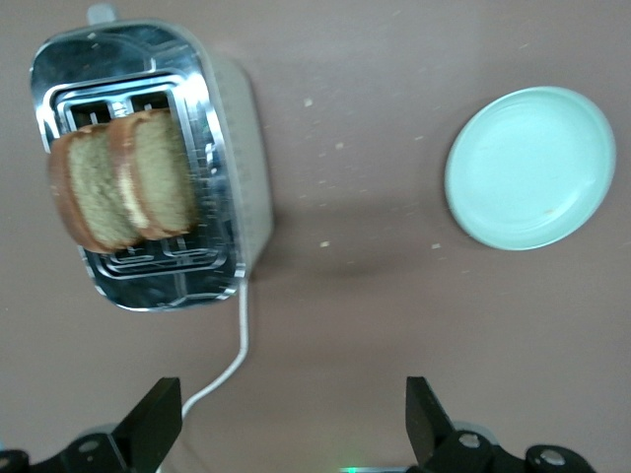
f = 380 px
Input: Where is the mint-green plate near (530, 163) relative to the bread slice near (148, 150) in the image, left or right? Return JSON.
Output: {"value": "right"}
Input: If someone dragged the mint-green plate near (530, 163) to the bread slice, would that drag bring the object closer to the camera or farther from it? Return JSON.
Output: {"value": "closer"}
